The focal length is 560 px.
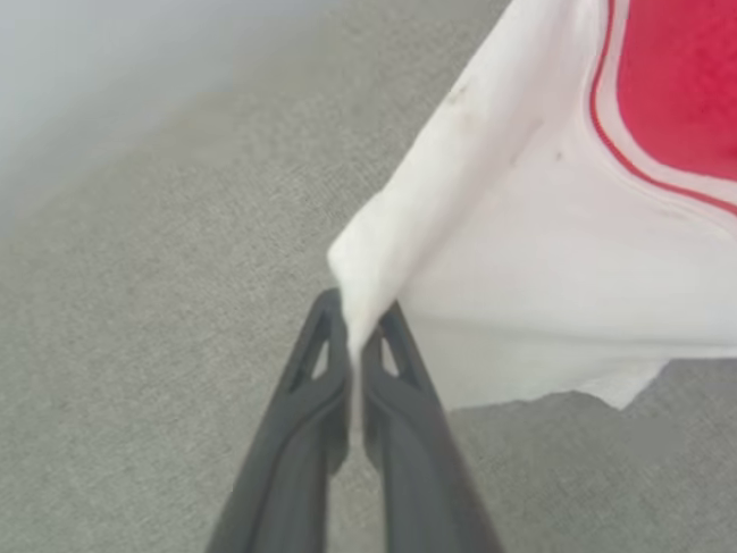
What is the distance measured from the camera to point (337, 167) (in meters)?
0.263

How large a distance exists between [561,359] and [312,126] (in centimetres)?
18.4

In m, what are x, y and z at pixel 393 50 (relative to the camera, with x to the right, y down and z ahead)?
(0.012, -0.117, 0.284)

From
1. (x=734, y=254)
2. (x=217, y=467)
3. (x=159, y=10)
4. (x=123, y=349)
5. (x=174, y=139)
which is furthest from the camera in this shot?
(x=159, y=10)

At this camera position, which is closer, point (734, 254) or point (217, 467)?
point (734, 254)

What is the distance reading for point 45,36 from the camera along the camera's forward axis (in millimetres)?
393

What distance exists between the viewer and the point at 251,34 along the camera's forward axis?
0.475 meters

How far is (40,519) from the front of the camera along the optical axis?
239 mm

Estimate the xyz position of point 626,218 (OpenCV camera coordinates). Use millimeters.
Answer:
(69, -16, 149)

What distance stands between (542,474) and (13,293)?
0.274 m

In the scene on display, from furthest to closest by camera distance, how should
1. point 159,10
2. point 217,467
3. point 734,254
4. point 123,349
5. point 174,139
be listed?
point 159,10, point 174,139, point 123,349, point 217,467, point 734,254

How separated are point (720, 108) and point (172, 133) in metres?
0.261

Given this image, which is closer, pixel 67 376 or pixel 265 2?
pixel 67 376

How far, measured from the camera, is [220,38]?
18.31 inches

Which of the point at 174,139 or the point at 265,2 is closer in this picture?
the point at 174,139

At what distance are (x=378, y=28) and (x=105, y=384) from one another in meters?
0.225

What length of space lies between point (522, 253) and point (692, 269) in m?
0.043

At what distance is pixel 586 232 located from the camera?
146 mm

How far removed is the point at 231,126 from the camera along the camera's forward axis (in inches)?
11.62

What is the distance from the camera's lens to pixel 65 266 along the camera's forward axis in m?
0.289

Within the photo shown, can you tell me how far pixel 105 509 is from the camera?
0.233 meters

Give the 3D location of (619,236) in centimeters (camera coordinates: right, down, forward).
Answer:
(6.6, -1.1, 14.5)

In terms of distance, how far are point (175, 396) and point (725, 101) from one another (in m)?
0.236
